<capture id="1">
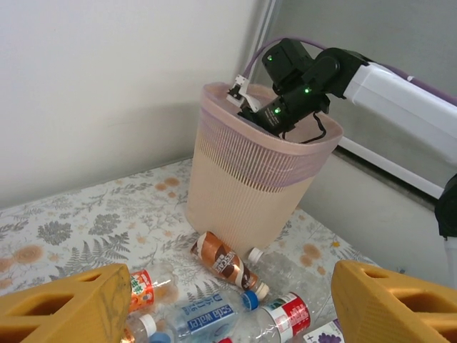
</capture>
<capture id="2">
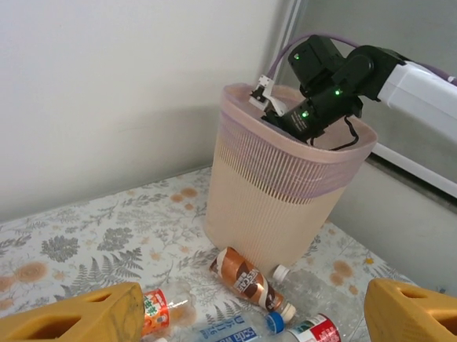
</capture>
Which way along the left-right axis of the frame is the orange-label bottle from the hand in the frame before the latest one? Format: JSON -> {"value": "left"}
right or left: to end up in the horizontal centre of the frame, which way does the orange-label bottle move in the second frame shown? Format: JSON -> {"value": "right"}
